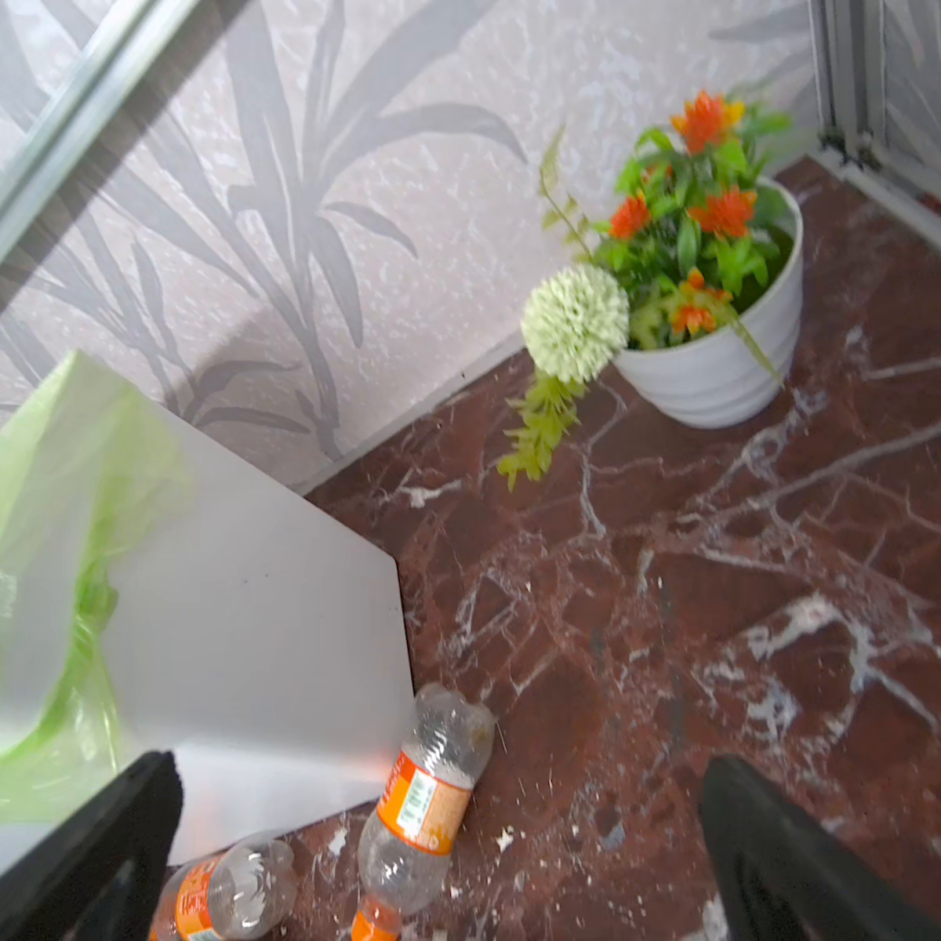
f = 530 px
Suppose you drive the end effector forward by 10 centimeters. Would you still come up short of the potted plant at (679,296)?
yes

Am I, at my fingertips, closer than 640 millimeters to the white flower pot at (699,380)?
yes

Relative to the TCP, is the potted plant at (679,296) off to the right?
yes

